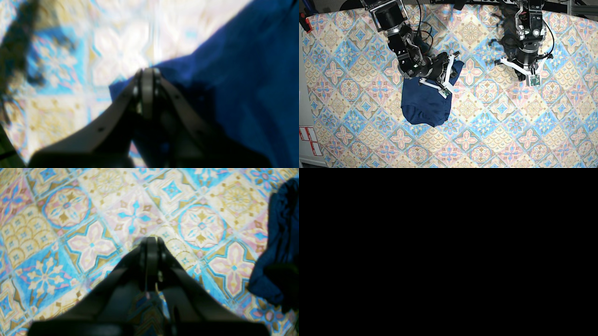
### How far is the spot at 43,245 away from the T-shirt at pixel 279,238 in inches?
roughly 16.3 inches

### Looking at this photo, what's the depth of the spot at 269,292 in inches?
roughly 7.9 inches

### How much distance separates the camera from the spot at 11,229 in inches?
roughly 8.8 inches

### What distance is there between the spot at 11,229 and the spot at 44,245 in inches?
roughly 2.8 inches

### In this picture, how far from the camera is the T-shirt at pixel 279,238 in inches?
roughly 8.7 inches

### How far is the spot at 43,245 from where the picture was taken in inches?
roughly 8.6 inches

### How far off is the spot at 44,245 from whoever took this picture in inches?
roughly 8.6 inches

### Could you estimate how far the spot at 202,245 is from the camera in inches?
roughly 8.7 inches

